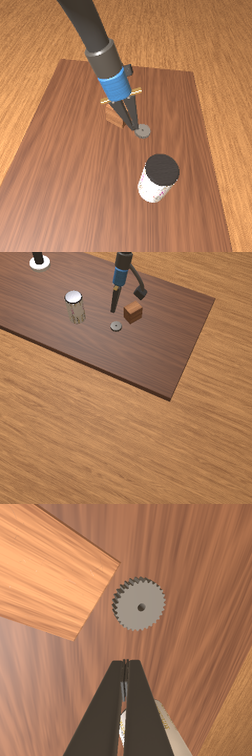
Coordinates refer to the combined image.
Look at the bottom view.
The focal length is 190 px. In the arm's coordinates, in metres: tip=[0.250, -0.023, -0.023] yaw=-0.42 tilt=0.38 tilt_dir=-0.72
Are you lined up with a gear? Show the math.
Gear: at (135, 597)
Going straight down, the gripper lands at: (107, 630)
Offset right in the picture ≈ 0.023 m
Offset up in the picture ≈ 0.031 m
Picture right, in the arm's axes = (cos(yaw), sin(yaw)) = (cos(-0.42), sin(-0.42)) = (0.913, -0.408)
Picture up, in the arm's axes = (-sin(yaw), cos(yaw)) = (0.408, 0.913)
Move = offset right × picture right + offset up × picture up = 0.023 × (0.913, -0.408) + 0.031 × (0.408, 0.913) = (0.034, 0.019) m
Goal = tip + move = (0.250, -0.023) + (0.034, 0.019) = (0.284, -0.004) m
Distance to move = √(0.034² + 0.019²) = 0.039 m
Lined up (within 0.02 m)? 0.039 ≥ 0.02, so no
